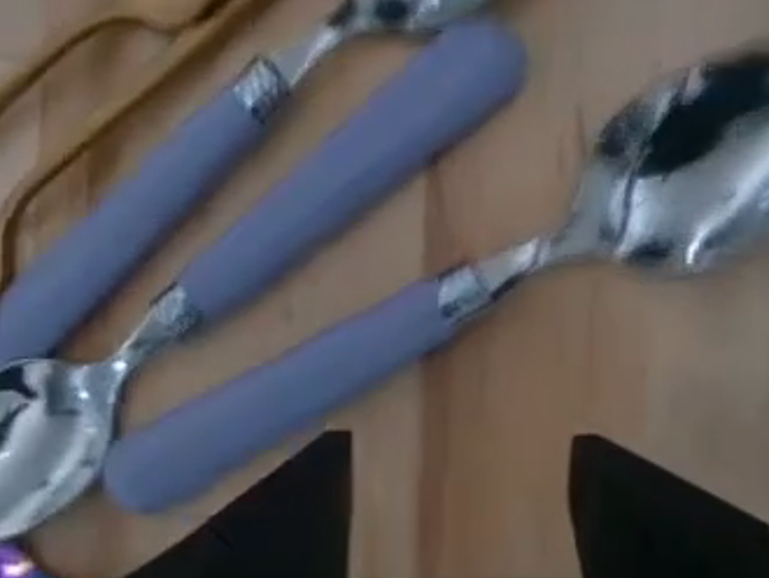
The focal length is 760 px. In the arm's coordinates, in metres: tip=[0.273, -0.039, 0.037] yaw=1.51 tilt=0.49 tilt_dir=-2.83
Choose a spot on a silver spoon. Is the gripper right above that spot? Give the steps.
Silver spoon: pixel (723, 150)
Spot straight below the gripper: (500, 459)
Error right in the picture ≈ 0.044 m
Error up in the picture ≈ 0.059 m
Picture right, in the arm's axes = (cos(yaw), sin(yaw)) = (cos(1.51), sin(1.51)) = (0.061, 0.998)
Picture up, in the arm's axes = (-sin(yaw), cos(yaw)) = (-0.998, 0.061)
Move = error right × picture right + error up × picture up = 0.044 × (0.061, 0.998) + 0.059 × (-0.998, 0.061) = (-0.056, 0.048) m
Goal = tip + move = (0.273, -0.039) + (-0.056, 0.048) = (0.217, 0.009) m
Distance to move = √((-0.056)² + 0.048²) = 0.074 m
Lined up (within 0.02 m)? 0.074 ≥ 0.02, so no
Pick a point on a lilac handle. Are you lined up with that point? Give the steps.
Lilac handle: pixel (175, 455)
Spot straight below the gripper: (500, 459)
Error right in the picture ≈ -0.071 m
Error up in the picture ≈ 0.001 m
Picture right, in the arm's axes = (cos(yaw), sin(yaw)) = (cos(1.51), sin(1.51)) = (0.061, 0.998)
Picture up, in the arm's axes = (-sin(yaw), cos(yaw)) = (-0.998, 0.061)
Move = error right × picture right + error up × picture up = -0.071 × (0.061, 0.998) + 0.001 × (-0.998, 0.061) = (-0.005, -0.071) m
Goal = tip + move = (0.273, -0.039) + (-0.005, -0.071) = (0.268, -0.110) m
Distance to move = √((-0.005)² + (-0.071)²) = 0.071 m
Lined up (within 0.02 m)? 0.071 ≥ 0.02, so no
